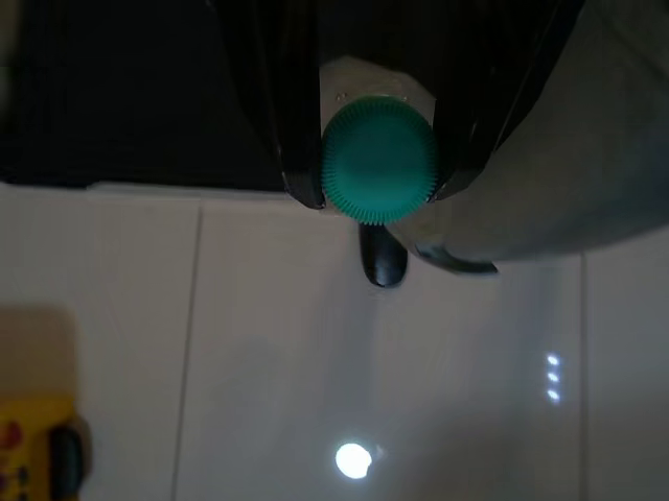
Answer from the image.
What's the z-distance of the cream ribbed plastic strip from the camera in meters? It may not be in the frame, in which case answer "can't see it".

can't see it

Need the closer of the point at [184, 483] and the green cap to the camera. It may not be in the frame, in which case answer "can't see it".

the green cap

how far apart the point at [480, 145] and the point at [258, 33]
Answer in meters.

~0.044 metres

